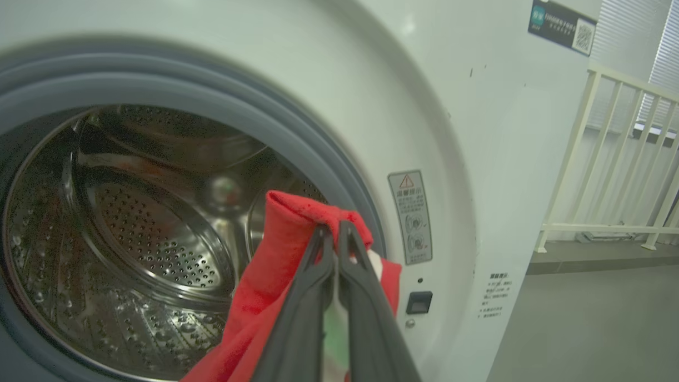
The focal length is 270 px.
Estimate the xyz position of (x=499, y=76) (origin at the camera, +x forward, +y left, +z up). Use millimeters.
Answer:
(194, -116, 83)

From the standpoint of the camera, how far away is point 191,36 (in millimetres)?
143

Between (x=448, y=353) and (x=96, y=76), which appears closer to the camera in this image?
(x=96, y=76)

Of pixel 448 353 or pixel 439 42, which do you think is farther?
pixel 448 353

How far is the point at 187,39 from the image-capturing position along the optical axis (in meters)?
0.142

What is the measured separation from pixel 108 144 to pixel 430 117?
478 mm

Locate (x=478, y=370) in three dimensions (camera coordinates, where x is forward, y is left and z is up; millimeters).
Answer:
(266, -136, -177)

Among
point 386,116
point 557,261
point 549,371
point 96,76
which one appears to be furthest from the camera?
point 557,261

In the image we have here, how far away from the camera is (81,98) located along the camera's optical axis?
13.2cm

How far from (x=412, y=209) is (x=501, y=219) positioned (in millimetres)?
76

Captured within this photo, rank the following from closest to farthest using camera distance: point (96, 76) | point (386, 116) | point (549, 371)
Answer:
point (96, 76)
point (386, 116)
point (549, 371)

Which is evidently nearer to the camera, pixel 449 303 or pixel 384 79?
pixel 384 79

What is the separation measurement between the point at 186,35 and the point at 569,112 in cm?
28.4

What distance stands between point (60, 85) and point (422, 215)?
0.791ft

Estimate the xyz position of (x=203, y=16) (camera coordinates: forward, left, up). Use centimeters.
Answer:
(14.2, 7.5, 9.6)

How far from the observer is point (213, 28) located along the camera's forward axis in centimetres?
14.5

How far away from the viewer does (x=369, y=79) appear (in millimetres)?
177

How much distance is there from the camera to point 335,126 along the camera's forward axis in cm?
18.3

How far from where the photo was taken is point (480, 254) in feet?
0.747

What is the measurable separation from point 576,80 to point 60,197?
1.994ft

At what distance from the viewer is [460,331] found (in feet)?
0.814

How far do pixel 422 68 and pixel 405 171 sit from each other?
0.073 metres

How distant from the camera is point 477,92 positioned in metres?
0.192
